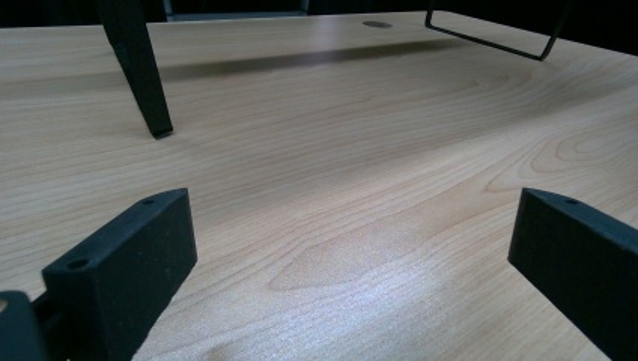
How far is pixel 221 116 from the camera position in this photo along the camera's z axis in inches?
12.08

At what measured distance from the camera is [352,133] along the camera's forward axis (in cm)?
29.8

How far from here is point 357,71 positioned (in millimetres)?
434

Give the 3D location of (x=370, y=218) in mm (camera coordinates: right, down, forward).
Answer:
(33, 24, 209)

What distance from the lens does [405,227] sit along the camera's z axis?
8.05 inches

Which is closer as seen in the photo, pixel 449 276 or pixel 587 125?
pixel 449 276

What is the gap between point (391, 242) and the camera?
0.194 m

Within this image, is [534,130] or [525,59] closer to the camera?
[534,130]

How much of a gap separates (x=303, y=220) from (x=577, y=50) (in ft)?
2.354

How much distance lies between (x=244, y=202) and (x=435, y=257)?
0.401 ft

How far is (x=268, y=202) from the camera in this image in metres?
0.215

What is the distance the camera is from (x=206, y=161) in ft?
0.809

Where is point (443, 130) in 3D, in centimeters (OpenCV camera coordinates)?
(12.0, -4.9, 31.6)

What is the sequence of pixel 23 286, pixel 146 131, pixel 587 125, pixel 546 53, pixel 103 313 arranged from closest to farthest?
pixel 103 313 < pixel 23 286 < pixel 146 131 < pixel 587 125 < pixel 546 53

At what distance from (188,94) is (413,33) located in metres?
0.480

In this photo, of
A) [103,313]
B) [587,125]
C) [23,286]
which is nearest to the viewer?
[103,313]

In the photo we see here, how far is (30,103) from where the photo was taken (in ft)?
0.990

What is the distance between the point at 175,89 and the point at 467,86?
1.153ft

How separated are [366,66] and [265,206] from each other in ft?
1.027

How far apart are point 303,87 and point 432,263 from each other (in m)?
0.260

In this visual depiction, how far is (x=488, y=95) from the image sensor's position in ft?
1.302

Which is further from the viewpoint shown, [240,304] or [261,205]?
[261,205]

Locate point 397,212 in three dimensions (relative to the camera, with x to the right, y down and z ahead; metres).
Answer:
(0.052, 0.021, 0.216)
